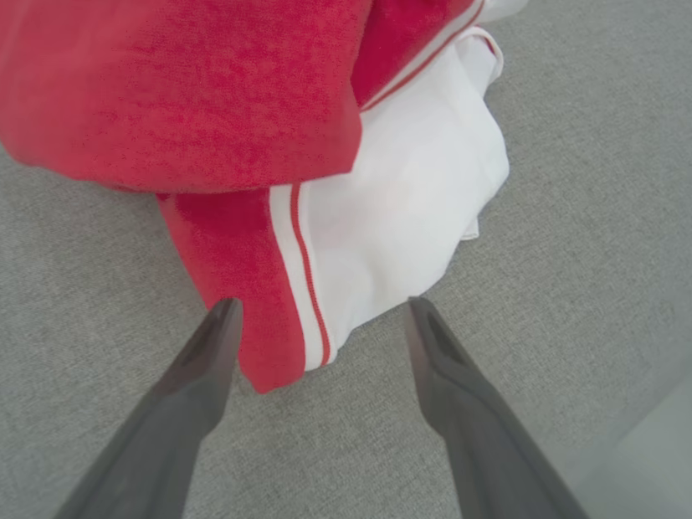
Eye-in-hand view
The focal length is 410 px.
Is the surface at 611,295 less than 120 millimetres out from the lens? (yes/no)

no

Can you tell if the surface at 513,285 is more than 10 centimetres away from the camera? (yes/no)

yes

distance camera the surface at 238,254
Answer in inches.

4.9 inches

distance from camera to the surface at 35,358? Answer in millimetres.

132 millimetres

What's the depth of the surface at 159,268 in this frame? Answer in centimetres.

14.5 centimetres

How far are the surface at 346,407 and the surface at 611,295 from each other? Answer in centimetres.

12.8 centimetres

